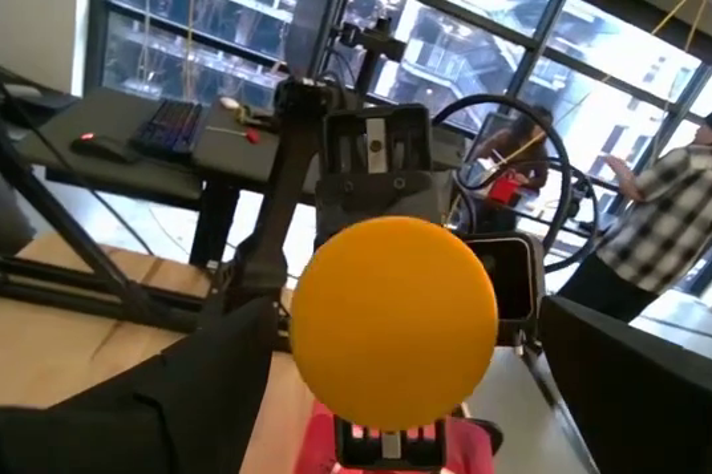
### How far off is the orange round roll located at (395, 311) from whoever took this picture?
About 9 cm.

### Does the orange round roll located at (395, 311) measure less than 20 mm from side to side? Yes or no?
No

